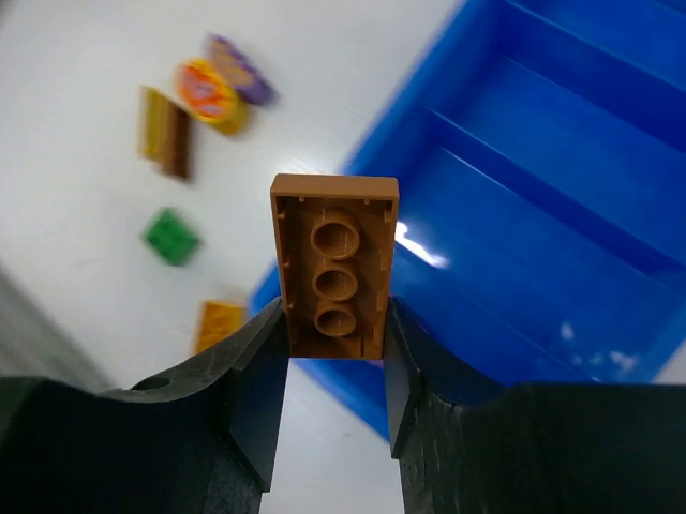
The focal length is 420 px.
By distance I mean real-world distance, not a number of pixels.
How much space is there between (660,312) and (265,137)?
307 mm

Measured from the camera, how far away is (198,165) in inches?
14.75

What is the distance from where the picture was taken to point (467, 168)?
1.028ft

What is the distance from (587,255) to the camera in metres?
0.288

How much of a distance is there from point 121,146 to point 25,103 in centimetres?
13.7

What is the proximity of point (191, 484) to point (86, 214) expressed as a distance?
41.5 centimetres

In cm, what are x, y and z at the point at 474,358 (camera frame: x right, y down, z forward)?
(8.7, 7.4, 30.0)

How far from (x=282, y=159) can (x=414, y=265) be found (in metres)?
0.143

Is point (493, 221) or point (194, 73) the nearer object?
point (493, 221)

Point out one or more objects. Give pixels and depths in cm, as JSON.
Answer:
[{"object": "brown lego", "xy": [334, 266], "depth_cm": 11.5}]

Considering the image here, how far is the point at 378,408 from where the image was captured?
237mm

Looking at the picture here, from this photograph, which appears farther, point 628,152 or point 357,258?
point 628,152

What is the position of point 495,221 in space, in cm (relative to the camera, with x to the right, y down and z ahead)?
(10.4, -2.4, 30.5)

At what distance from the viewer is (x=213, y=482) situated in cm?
7.1

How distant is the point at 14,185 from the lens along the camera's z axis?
42.6 centimetres

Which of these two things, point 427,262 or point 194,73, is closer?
point 427,262

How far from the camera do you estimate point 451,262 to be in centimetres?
31.0

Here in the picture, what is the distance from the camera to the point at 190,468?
2.43 inches
